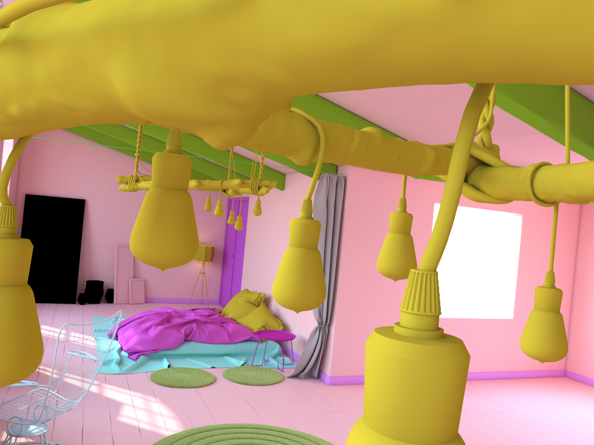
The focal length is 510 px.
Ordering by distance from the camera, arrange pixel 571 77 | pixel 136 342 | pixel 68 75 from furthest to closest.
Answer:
pixel 136 342 → pixel 68 75 → pixel 571 77

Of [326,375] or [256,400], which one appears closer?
[256,400]

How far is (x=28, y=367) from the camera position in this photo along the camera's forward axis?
58 centimetres

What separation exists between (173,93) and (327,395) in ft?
21.1

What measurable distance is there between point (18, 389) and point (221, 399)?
220cm

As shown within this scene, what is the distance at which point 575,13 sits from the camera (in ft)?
0.66

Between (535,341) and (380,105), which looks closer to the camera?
(535,341)

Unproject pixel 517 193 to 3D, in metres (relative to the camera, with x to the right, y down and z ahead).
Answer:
(0.52, -0.08, 1.22)

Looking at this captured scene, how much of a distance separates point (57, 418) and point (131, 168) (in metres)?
7.39

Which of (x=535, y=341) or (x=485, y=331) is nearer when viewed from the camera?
(x=535, y=341)

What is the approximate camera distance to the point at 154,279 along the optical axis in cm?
1176

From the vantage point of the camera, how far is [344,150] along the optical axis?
1.02 m

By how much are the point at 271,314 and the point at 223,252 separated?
13.6ft

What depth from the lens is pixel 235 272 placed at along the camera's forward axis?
11318 millimetres

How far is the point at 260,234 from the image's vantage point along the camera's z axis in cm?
990

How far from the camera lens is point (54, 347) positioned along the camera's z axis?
7343 millimetres

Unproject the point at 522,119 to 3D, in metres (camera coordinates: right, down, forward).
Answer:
(1.39, -0.68, 3.18)

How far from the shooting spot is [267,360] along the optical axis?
767 cm

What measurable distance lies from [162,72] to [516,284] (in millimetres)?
8457

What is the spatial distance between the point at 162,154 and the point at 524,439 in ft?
19.5

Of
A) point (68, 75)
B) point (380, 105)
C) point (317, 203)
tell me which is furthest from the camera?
point (317, 203)

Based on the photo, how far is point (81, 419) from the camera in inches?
196

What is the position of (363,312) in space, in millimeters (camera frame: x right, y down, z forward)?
(897, 1138, 6948)
